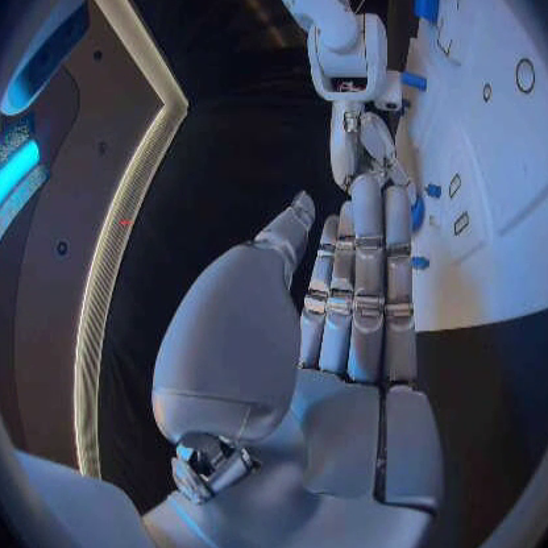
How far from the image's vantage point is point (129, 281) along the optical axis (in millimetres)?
900

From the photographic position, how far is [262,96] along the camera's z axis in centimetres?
95.2

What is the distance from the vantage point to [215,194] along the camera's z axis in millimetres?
841

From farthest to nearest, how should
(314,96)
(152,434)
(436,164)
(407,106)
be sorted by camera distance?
(314,96)
(152,434)
(407,106)
(436,164)

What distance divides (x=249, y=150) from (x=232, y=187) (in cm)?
19.5

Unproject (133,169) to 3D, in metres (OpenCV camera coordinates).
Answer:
(-1.064, -0.609, 1.030)

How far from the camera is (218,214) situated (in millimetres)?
805

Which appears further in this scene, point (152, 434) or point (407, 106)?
point (152, 434)

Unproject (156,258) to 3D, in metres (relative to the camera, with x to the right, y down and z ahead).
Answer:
(-0.644, -0.059, 0.869)

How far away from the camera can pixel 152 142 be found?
1.10 metres

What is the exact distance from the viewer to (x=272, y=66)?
0.93m

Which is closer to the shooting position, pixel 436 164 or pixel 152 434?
pixel 436 164

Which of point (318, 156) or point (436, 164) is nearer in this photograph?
point (436, 164)

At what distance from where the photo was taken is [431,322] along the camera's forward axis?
0.530 ft

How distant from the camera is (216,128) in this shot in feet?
3.27

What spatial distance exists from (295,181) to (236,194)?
27.9cm

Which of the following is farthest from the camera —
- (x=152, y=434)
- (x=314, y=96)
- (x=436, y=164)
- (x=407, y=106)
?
(x=314, y=96)

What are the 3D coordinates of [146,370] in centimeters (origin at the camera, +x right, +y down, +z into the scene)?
(-63.8, 39.3, 73.5)

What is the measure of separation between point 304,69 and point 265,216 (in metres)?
0.97

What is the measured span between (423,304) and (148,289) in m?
1.09

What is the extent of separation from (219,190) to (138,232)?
2.077 ft

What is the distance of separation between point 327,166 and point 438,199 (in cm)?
62.0

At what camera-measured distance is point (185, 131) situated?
44.54 inches
